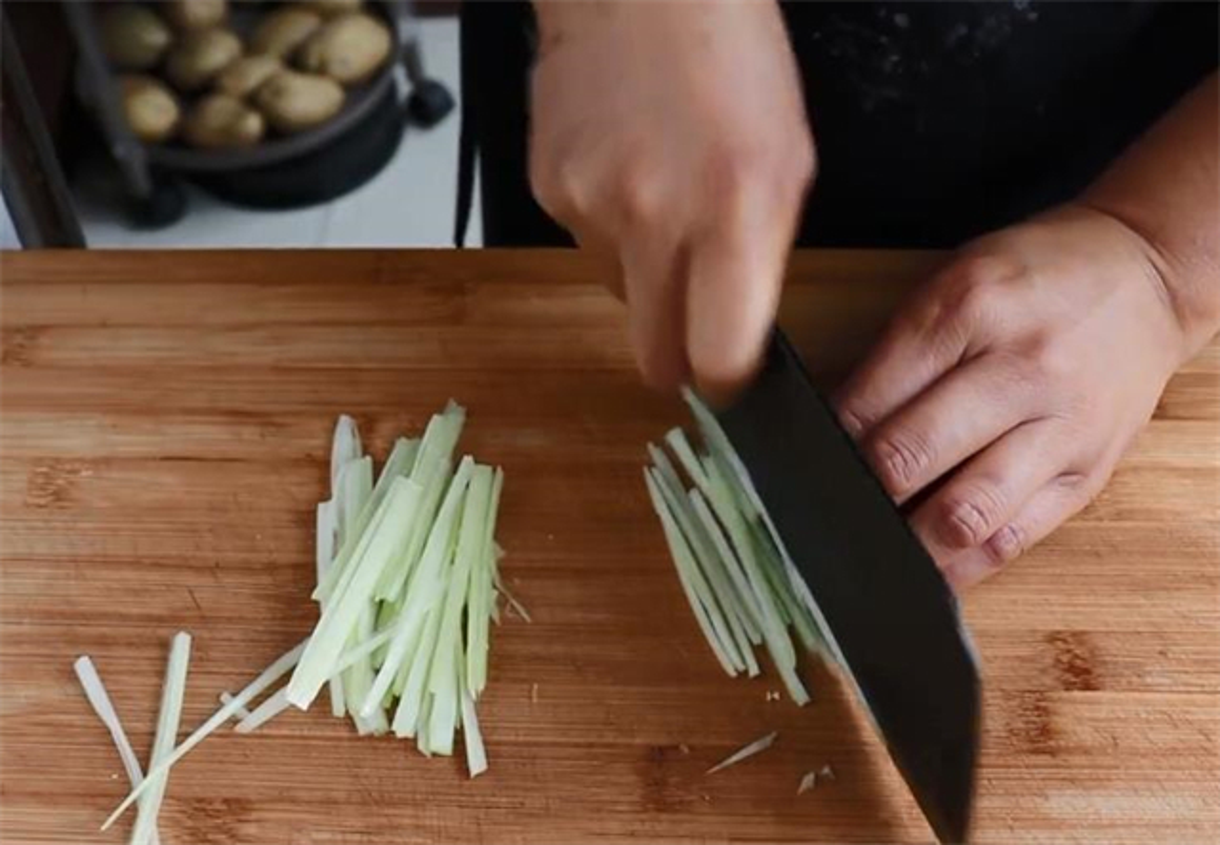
To grasp the green vegetable strip at (454, 609), the gripper must open about 5 millimetres.
The distance from the potato at (347, 48) to the green vegetable strip at (454, 609) is 748 millimetres.
The real-world length of the pile of shredded vegetable at (729, 556) comes to approximately 105 millimetres.
